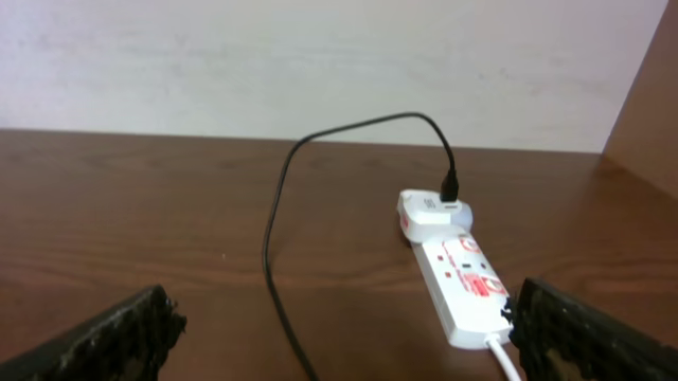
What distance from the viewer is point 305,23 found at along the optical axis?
0.514 m

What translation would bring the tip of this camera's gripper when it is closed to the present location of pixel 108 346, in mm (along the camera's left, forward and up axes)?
(46, -26, 3)

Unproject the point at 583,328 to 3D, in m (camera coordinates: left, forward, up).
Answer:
(-0.051, 0.071, -0.029)

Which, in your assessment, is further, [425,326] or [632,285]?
[632,285]

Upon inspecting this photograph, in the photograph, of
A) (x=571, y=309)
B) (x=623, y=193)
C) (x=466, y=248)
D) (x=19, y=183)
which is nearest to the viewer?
(x=571, y=309)

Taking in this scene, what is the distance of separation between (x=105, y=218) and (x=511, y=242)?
0.462 metres

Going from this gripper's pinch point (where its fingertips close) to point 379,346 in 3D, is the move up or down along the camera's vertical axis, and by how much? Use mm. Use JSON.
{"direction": "down", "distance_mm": 88}

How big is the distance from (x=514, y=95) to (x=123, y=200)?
0.619m

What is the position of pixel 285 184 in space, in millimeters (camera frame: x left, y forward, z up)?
(69, 470, 6)

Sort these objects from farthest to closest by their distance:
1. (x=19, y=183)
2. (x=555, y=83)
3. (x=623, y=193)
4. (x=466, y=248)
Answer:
1. (x=555, y=83)
2. (x=623, y=193)
3. (x=19, y=183)
4. (x=466, y=248)

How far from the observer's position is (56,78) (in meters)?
0.530

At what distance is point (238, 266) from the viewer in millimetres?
333

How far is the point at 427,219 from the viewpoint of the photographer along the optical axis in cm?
33.8

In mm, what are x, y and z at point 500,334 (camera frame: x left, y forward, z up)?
(-128, 264, -113)

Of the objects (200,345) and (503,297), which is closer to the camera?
(200,345)

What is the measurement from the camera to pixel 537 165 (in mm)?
589

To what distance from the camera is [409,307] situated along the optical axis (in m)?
0.302

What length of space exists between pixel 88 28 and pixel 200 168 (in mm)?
265

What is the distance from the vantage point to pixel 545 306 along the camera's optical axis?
83 mm

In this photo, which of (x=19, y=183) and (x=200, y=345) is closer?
(x=200, y=345)

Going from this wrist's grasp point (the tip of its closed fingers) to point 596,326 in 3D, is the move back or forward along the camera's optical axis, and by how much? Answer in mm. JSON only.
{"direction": "back", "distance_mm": 26}

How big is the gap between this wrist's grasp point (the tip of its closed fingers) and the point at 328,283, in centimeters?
23.3

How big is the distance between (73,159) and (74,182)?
76 millimetres

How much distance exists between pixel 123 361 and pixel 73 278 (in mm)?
304

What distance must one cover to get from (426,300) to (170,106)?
0.493 metres

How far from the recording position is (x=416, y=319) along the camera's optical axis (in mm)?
291

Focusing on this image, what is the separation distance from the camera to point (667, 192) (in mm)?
535
